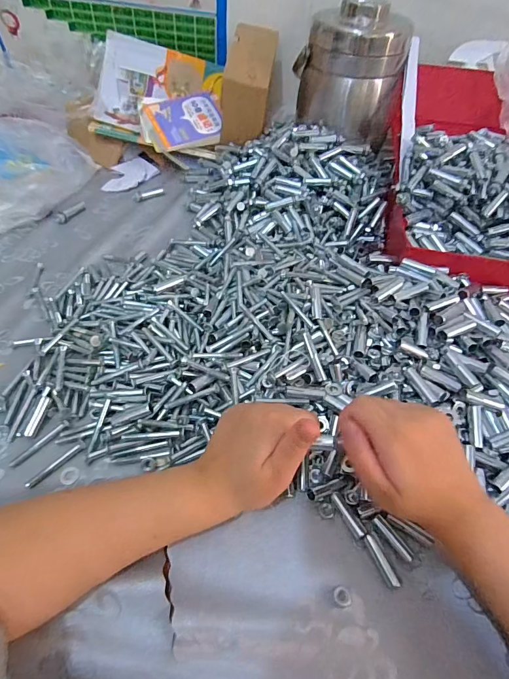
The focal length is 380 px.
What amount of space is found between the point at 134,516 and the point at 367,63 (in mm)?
657

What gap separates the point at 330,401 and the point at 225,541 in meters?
0.154

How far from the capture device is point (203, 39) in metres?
0.717

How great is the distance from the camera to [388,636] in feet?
0.892

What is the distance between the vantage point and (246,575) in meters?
0.292

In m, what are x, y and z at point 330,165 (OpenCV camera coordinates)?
(0.114, -0.262, 0.567)

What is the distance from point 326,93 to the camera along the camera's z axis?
595 mm

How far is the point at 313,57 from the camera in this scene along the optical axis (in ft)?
1.884

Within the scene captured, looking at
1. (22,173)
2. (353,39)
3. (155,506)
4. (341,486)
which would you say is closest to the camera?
(155,506)

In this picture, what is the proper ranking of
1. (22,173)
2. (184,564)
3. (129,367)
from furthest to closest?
1. (22,173)
2. (129,367)
3. (184,564)

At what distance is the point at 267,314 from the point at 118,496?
23.0cm

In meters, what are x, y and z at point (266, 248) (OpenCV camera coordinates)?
(0.016, -0.121, 0.501)

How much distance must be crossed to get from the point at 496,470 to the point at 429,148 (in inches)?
16.65

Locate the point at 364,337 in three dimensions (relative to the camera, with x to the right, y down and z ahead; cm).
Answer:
(11.4, -0.2, 39.3)

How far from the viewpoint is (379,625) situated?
10.91 inches

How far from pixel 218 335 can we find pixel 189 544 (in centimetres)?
20.0

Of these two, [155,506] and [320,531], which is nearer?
[155,506]

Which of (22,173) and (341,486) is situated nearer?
(341,486)

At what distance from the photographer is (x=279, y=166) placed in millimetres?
571

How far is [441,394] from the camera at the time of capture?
0.352 meters

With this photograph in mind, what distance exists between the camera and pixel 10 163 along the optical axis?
2.092 ft

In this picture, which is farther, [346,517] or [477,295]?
[477,295]

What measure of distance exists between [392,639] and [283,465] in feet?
0.490
